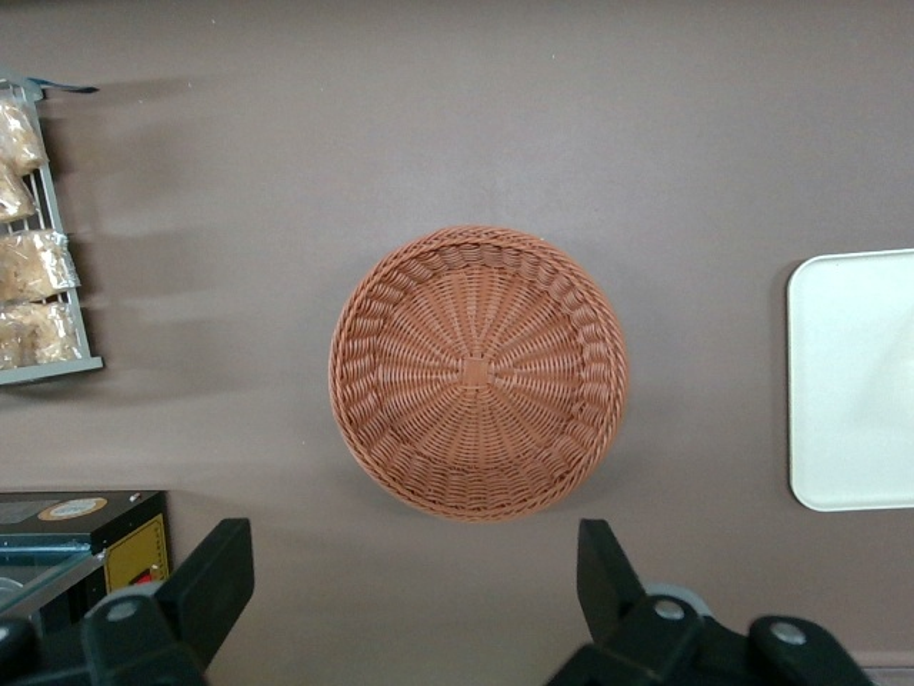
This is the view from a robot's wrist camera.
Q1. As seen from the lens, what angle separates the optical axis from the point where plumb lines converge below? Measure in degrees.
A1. About 7 deg

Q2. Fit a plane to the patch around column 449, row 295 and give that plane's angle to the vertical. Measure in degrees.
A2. About 86 deg

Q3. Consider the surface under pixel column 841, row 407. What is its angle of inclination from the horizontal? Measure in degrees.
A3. About 0 deg

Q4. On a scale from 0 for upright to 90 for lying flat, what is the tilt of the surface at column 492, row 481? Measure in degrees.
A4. About 43 deg

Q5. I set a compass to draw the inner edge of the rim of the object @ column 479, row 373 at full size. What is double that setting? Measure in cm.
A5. About 27.2 cm

